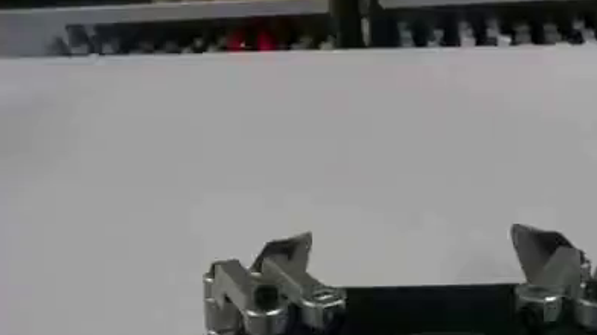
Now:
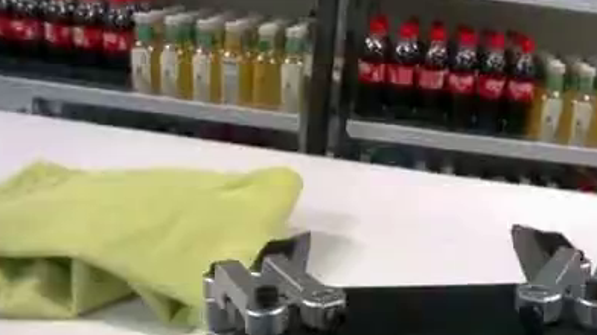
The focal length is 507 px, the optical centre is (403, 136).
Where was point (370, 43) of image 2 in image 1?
out of view
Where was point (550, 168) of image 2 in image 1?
out of view
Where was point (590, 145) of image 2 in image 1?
out of view
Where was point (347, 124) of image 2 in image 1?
out of view
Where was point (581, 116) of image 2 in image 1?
out of view
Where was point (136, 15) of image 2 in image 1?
out of view
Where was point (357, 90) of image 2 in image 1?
out of view
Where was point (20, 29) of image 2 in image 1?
out of view
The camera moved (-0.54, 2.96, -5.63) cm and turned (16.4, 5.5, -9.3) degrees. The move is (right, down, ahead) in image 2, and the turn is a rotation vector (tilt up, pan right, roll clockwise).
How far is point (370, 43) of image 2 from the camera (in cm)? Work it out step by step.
Match in image 1: out of view, so can't triangulate
Estimated depth ≈ 119.0 cm
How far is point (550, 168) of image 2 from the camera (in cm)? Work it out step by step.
Match in image 1: out of view, so can't triangulate
Estimated depth ≈ 141.6 cm
